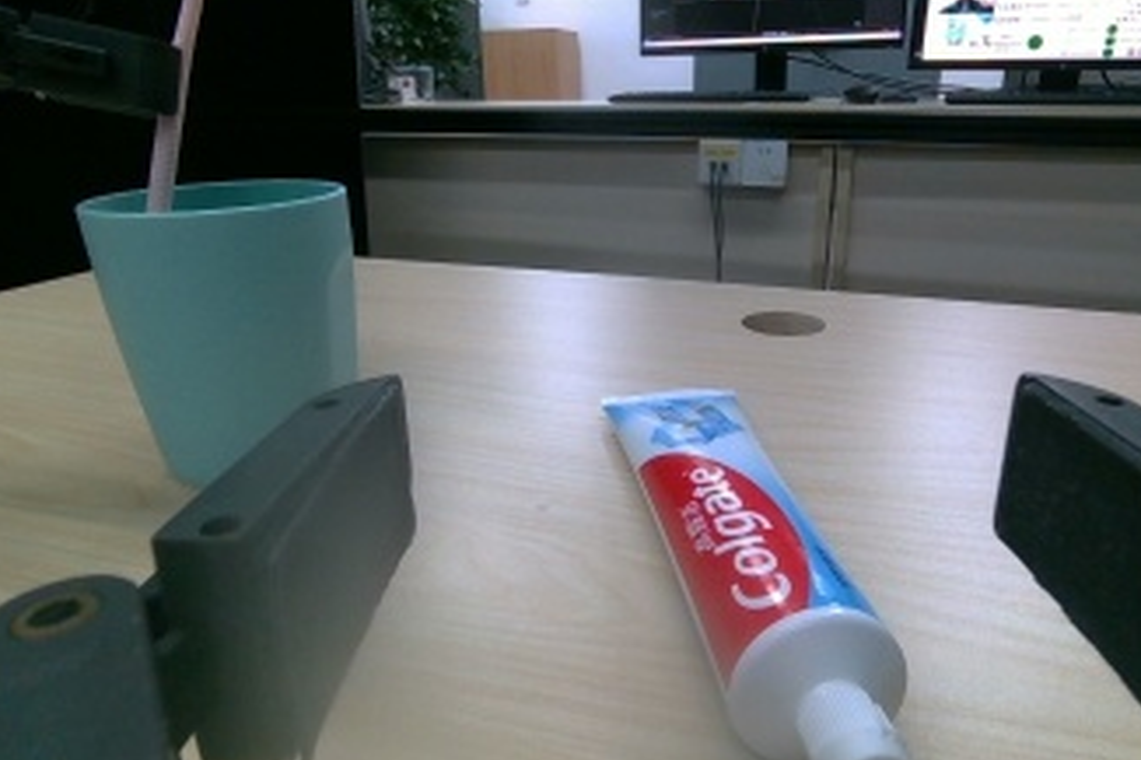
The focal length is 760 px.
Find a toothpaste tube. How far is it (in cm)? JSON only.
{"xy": [806, 656], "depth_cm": 14.8}
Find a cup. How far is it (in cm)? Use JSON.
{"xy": [222, 271], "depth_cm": 23.9}
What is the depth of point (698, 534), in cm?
19.5
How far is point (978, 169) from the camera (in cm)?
133.9
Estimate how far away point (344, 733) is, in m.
0.171
